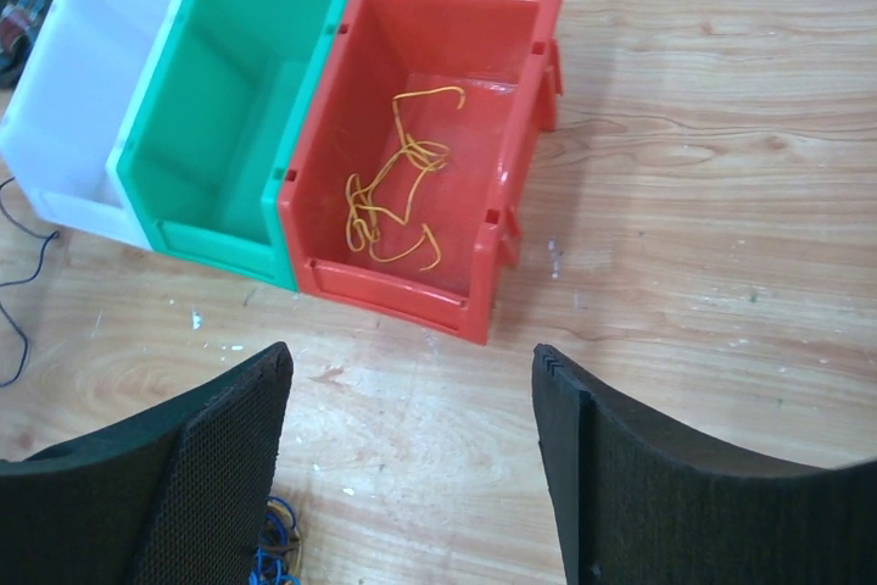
Question: Can you see if the green bin at (217, 115) is left of the fingertips?
Answer: yep

Question: Please say distance from gripper finger tip until the red bin at (414, 45).
Answer: Roughly 24.8 centimeters.

Question: Exercise: find the lateral displacement from the fingertips to the white plastic bin at (84, 66).
Answer: From here, 25.5 centimeters left.

Question: How far in the gripper's pointing direction does the green bin at (217, 115) lie beyond the fingertips?
Answer: 25.2 centimeters more.

Question: Give me the depth of the white plastic bin at (84, 66).
Answer: The camera is 38.6 centimeters from the white plastic bin at (84, 66).

